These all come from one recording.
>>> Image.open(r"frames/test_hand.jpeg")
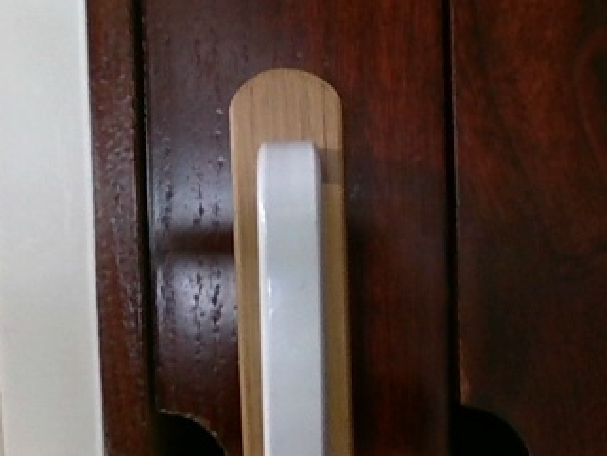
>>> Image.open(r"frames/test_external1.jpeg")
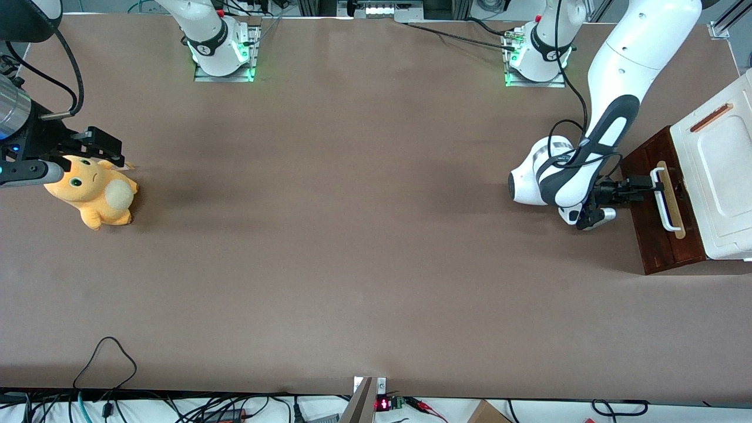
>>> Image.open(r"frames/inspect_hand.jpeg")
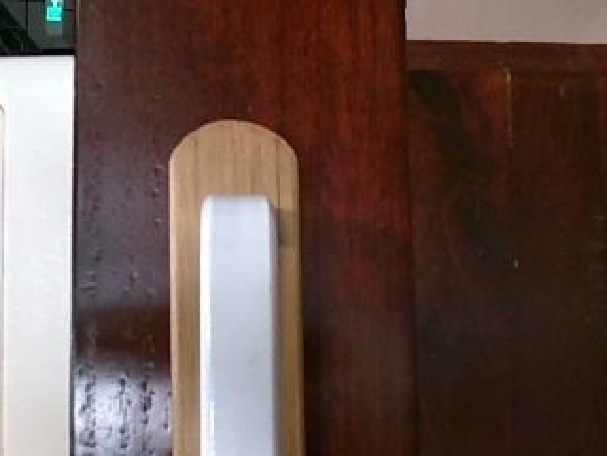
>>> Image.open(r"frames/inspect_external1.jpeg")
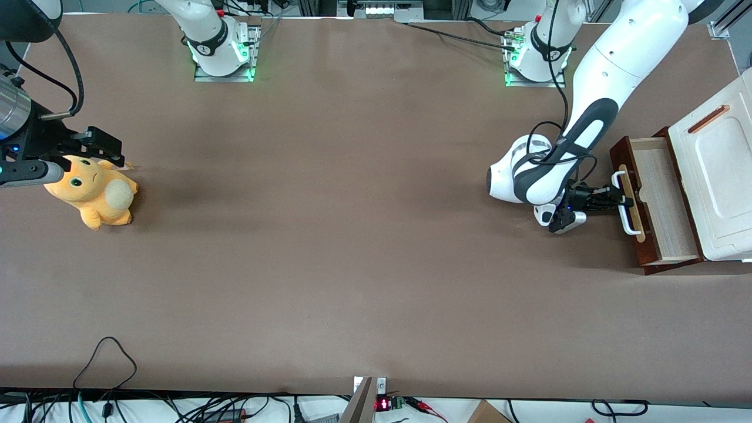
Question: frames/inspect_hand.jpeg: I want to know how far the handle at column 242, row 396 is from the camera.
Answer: Looks like 13.7 cm.

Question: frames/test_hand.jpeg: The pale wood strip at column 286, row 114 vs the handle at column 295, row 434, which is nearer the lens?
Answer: The handle sits closer.

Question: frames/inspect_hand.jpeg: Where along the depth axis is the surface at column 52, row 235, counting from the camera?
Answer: Around 26.0 cm.

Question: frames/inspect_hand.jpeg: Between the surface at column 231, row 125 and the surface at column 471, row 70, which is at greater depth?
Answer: I'd go with the surface at column 471, row 70.

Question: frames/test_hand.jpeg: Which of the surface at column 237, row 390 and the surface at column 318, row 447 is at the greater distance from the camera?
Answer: The surface at column 237, row 390 is the farther one.

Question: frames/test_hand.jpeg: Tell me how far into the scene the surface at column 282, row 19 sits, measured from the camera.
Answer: I'd estimate 19.6 cm.

